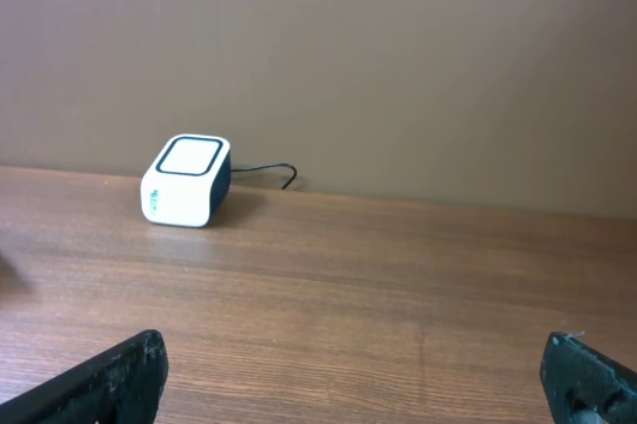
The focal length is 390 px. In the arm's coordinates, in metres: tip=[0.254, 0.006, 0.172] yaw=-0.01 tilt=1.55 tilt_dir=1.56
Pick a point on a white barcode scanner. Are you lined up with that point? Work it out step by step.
White barcode scanner: pixel (185, 181)
Going straight down, the gripper lands: below the picture
Offset right in the picture: about -0.205 m
Offset up in the picture: about 0.379 m
Picture right, in the arm's axes = (cos(yaw), sin(yaw)) = (cos(-0.01), sin(-0.01)) = (1.000, -0.010)
Picture up, in the arm's axes = (-sin(yaw), cos(yaw)) = (0.010, 1.000)
Move = offset right * picture right + offset up * picture up = -0.205 * (1.000, -0.010) + 0.379 * (0.010, 1.000) = (-0.201, 0.381) m
Goal = tip + move = (0.254, 0.006) + (-0.201, 0.381) = (0.053, 0.387) m
Length of the move = sqrt((-0.201)^2 + 0.381^2) = 0.431 m
Lined up (within 0.02 m)? 0.431 >= 0.02, so no
